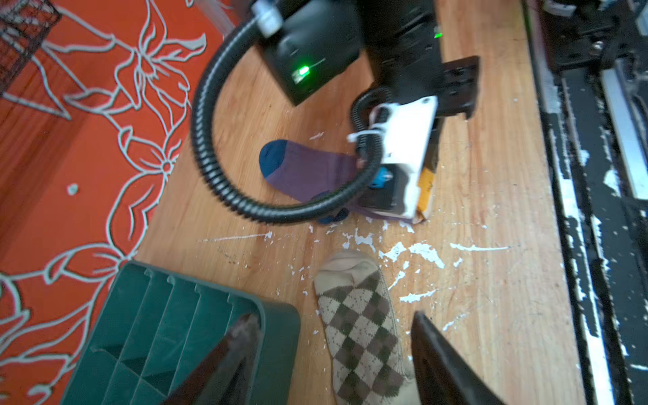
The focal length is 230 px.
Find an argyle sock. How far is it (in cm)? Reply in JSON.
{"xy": [372, 373], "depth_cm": 22.3}
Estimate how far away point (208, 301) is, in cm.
28.9
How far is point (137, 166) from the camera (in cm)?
53.2
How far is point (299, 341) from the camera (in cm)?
28.0
